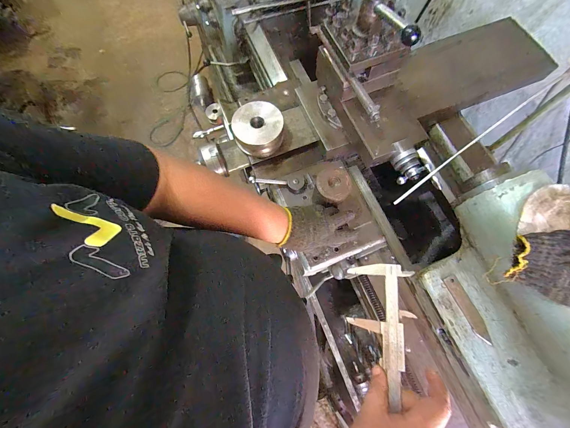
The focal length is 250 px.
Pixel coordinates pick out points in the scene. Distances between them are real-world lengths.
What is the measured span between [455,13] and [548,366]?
1234mm

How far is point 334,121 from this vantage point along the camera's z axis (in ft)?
2.040

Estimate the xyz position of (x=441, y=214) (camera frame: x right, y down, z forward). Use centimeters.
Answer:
(45.3, 0.1, 72.0)

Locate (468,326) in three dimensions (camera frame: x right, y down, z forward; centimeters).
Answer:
(36.4, 22.2, 49.2)

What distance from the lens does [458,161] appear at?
643 millimetres

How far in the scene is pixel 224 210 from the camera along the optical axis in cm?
38.7

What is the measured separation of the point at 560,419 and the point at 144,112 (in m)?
2.095

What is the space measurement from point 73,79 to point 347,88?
2.000 metres

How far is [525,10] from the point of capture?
0.807 meters

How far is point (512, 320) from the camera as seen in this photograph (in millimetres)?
445

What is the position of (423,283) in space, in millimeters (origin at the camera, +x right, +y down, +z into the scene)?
(294, 147, 528)

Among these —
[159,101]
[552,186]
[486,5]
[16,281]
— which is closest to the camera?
[16,281]

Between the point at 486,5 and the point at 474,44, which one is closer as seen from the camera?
the point at 474,44

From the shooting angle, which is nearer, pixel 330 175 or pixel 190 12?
pixel 330 175

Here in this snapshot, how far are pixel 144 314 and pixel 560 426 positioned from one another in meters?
0.636

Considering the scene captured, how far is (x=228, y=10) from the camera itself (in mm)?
899

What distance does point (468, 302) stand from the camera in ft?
1.654

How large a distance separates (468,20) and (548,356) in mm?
1174

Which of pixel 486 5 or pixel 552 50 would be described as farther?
pixel 486 5

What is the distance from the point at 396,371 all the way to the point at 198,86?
1758 mm

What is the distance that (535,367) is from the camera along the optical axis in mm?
423

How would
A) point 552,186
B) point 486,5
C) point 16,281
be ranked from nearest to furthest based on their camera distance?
point 16,281, point 552,186, point 486,5

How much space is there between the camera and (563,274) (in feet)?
1.114
